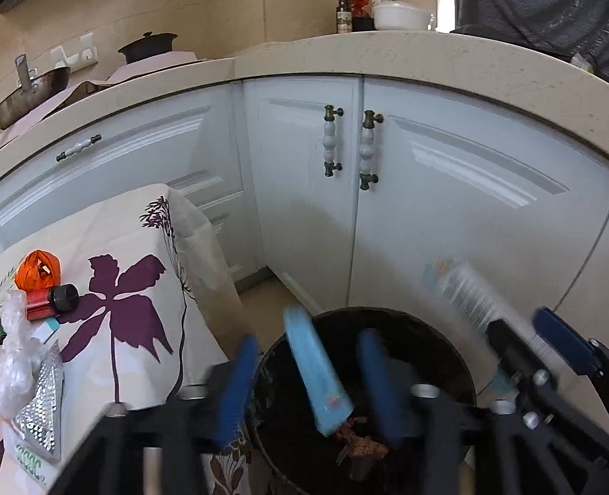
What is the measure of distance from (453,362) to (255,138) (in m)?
0.647

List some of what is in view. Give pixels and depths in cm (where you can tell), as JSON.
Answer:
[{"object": "blue wrapper", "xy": [316, 374]}, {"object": "black bin", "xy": [459, 365], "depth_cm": 28.4}]

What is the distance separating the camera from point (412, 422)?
0.061m

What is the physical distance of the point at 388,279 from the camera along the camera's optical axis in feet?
1.482

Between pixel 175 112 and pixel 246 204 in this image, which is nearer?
pixel 175 112

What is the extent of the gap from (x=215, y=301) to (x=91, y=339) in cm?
33.9

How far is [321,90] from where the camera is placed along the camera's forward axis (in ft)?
1.289

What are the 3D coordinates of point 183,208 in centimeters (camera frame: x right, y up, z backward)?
(-18.2, 6.2, -37.9)

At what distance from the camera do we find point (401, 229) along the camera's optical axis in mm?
385

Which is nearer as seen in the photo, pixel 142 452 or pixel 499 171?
pixel 142 452

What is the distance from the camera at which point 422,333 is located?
1.116 ft

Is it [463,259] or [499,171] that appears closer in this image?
[499,171]

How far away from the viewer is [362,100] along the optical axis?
0.345 meters

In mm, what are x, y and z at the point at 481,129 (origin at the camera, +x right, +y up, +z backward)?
(183, 129, -222)

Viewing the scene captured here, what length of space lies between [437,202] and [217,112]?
1.826 ft

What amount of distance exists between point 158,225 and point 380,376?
0.798ft

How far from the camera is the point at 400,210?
374mm

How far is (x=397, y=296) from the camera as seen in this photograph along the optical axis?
17.55 inches
